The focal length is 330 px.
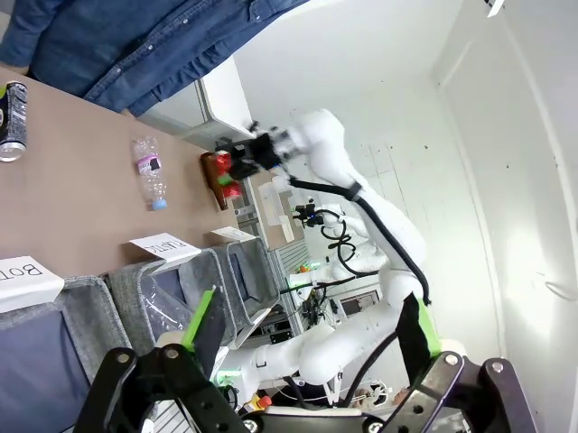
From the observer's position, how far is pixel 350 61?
8.498 ft

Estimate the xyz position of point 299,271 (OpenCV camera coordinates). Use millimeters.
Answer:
(71, 340, 2219)

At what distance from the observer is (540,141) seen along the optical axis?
162.8 centimetres

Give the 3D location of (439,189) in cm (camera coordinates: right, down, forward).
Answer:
(151.9, -31.7, 306.9)

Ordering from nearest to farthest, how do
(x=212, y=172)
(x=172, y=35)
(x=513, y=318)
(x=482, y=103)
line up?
(x=172, y=35) → (x=212, y=172) → (x=482, y=103) → (x=513, y=318)

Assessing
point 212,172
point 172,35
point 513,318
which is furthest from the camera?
point 513,318

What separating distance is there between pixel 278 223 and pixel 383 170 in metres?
1.530

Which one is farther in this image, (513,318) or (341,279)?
(513,318)

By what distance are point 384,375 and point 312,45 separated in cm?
321.4

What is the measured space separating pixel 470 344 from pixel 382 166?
7.043ft

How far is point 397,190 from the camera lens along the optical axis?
3.208m

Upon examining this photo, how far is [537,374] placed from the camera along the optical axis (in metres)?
2.140

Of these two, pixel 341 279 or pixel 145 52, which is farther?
pixel 341 279

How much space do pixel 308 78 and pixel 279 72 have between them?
302mm

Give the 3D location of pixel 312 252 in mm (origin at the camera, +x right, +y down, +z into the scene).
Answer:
(220, 295, 3110)

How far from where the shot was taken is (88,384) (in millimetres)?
389

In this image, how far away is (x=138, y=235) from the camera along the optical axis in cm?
63.8

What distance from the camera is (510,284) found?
2.540m

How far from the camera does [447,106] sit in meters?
2.895

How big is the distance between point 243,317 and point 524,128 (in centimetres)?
216.1

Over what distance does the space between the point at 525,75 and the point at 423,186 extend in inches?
66.68

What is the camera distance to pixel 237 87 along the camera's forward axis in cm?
170.3

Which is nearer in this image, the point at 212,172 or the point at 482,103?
the point at 212,172
